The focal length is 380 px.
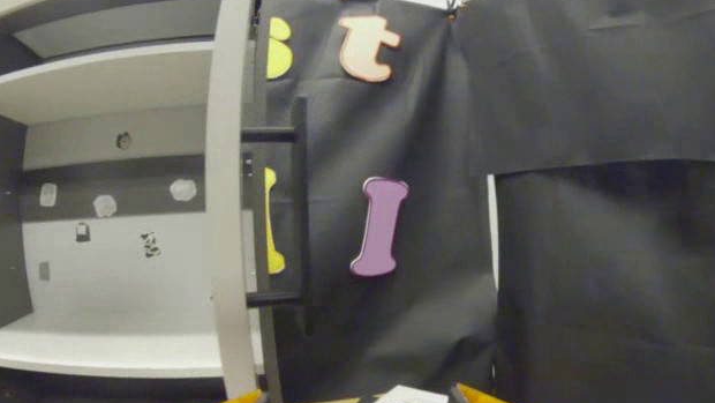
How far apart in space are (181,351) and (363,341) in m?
0.631

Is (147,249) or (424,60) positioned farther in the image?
(424,60)

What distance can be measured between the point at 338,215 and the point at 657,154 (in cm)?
77.4

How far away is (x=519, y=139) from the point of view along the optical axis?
2.857ft

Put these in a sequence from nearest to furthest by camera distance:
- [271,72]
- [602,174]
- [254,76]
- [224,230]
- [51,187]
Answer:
[224,230]
[254,76]
[51,187]
[602,174]
[271,72]

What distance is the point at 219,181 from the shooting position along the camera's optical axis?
0.156m

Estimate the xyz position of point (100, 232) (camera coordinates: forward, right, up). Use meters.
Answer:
(0.531, -0.450, -0.046)

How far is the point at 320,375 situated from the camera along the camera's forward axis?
3.003 ft

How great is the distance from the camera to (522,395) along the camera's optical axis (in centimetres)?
81.6

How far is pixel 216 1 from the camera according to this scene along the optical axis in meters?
0.516

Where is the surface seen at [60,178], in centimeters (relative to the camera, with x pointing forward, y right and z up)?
(51.4, -54.3, 7.2)

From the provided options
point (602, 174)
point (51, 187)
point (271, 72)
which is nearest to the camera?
point (51, 187)

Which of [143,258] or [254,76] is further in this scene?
[143,258]

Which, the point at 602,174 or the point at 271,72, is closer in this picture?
the point at 602,174

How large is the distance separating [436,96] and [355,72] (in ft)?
0.855

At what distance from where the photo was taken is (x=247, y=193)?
0.395 meters

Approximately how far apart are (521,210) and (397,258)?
14.62 inches

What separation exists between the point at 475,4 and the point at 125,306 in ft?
4.303

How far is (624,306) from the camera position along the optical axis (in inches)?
23.74

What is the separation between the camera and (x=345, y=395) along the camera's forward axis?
0.925 metres

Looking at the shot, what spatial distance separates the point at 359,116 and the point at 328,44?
0.286 meters

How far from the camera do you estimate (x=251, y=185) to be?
15.52 inches

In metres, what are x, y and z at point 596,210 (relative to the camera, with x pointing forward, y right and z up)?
(0.693, 0.530, -0.005)
